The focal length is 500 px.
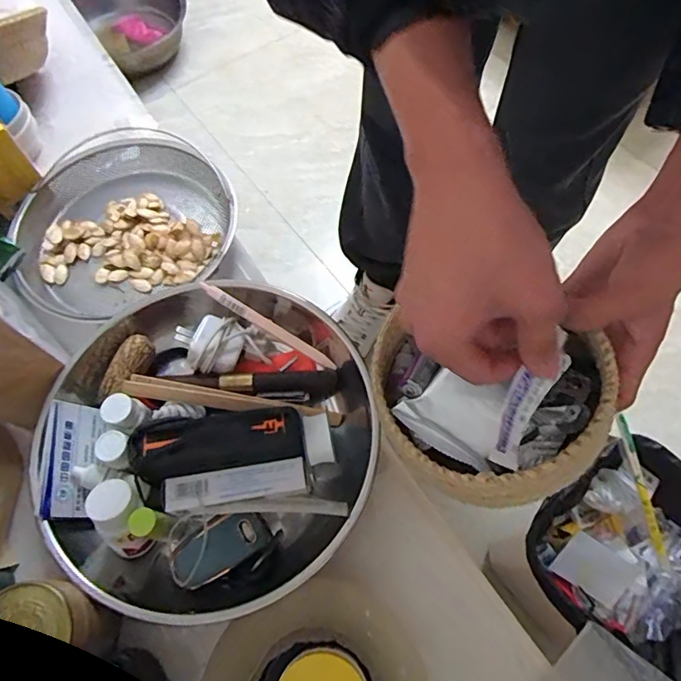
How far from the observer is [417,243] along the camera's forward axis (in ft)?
0.843

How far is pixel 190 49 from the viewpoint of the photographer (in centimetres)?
133.1

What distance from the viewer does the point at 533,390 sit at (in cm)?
29.3

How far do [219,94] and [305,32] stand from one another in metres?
0.325

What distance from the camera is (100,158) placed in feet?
1.769

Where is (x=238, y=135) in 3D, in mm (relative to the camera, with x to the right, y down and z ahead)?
(-241, -484, 1177)

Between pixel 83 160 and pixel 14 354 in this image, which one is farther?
pixel 83 160

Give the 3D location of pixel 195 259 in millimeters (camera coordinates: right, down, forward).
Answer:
(-143, -79, 490)

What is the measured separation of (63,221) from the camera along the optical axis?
1.692 ft

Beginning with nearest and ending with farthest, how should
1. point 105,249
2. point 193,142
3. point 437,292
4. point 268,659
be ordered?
point 437,292
point 268,659
point 105,249
point 193,142

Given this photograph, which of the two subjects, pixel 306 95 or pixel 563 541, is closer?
pixel 563 541

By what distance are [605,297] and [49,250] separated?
496mm

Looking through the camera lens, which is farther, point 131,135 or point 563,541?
point 563,541

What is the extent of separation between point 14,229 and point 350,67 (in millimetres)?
1101

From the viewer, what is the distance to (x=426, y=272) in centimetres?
25.4

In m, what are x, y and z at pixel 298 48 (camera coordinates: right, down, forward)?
(-0.113, -0.788, 1.346)

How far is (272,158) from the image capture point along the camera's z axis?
1.175 meters

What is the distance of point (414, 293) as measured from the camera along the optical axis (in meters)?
0.259

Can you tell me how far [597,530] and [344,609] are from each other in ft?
1.471

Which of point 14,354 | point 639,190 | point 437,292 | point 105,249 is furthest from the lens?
point 639,190

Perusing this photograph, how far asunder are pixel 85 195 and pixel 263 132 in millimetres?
749

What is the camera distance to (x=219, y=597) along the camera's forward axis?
363 mm

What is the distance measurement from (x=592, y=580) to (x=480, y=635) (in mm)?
343
